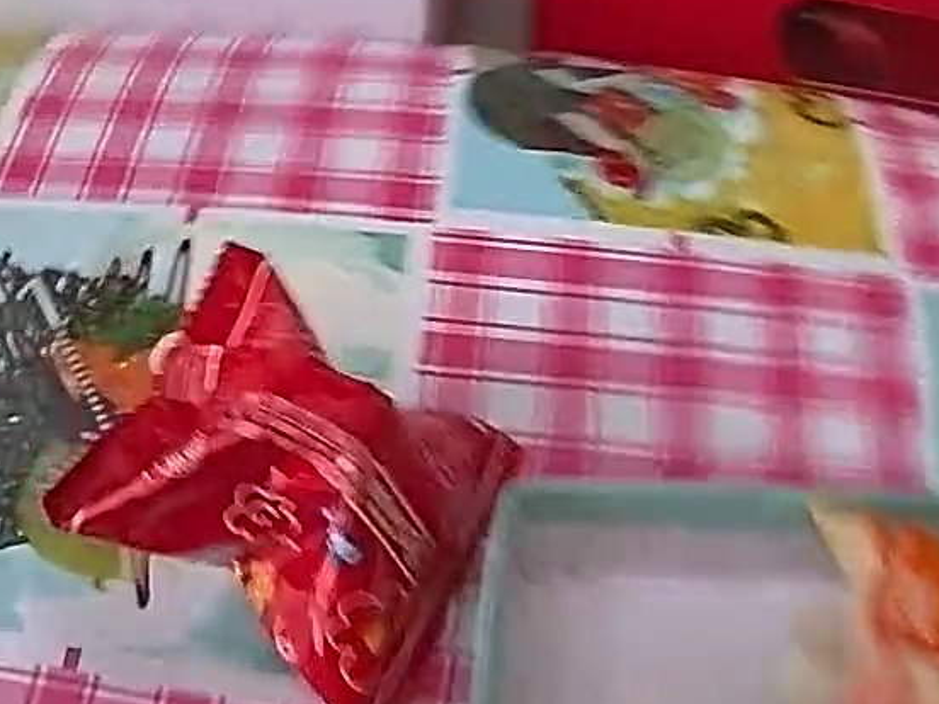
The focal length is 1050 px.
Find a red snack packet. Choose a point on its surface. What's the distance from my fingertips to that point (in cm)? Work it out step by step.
Where the fingertips would meet: pixel (381, 702), depth ~ 12.9 cm
Red snack packet: pixel (349, 507), depth ~ 17.9 cm
Ahead = object depth - fingertip depth = 17.9 - 12.9 = 5.0 cm
Right of the fingertips ~ -0.5 cm
Down from the fingertips ~ -2.1 cm
Distance = sqrt(ahead**2 + right**2 + down**2) = sqrt(5.0**2 + (-0.5)**2 + (-2.1)**2) = 5.4 cm
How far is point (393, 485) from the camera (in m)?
0.186
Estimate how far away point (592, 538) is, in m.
0.205
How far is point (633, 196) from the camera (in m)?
0.264
